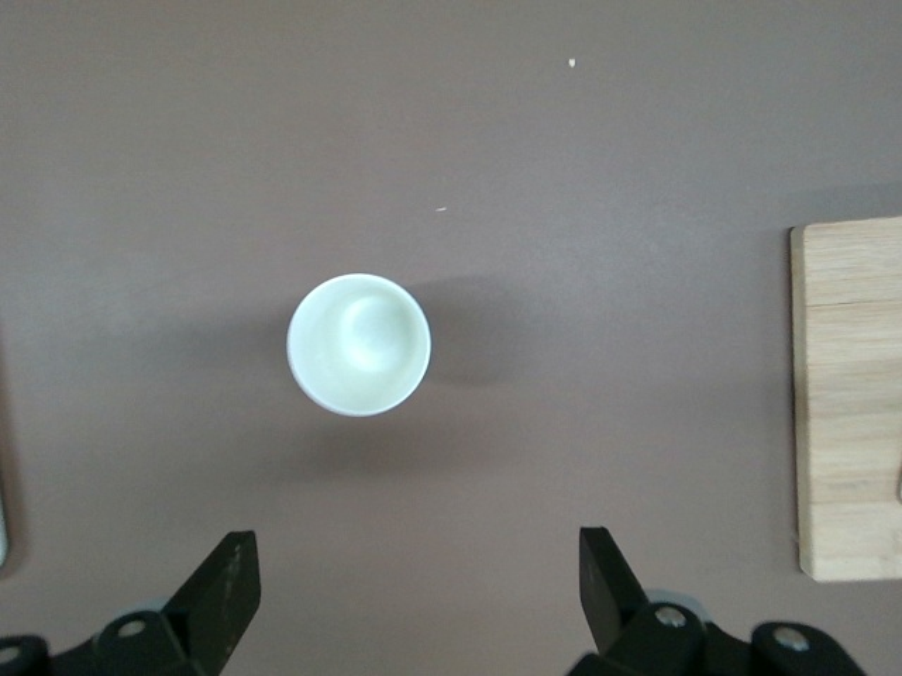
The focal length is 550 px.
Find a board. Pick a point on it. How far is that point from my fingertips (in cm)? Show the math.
Where the fingertips would meet: pixel (418, 538), depth ~ 16.4 cm
Board: pixel (847, 264), depth ~ 34.4 cm
Ahead = object depth - fingertip depth = 34.4 - 16.4 = 18.0 cm
Right of the fingertips ~ 26.1 cm
Down from the fingertips ~ -10.8 cm
Total distance = sqrt(ahead**2 + right**2 + down**2) = sqrt(18.0**2 + 26.1**2 + (-10.8)**2) = 33.5 cm
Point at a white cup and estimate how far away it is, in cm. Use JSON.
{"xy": [358, 331], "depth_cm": 36.9}
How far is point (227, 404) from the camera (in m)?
0.383
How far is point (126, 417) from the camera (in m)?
0.387
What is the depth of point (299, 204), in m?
0.370
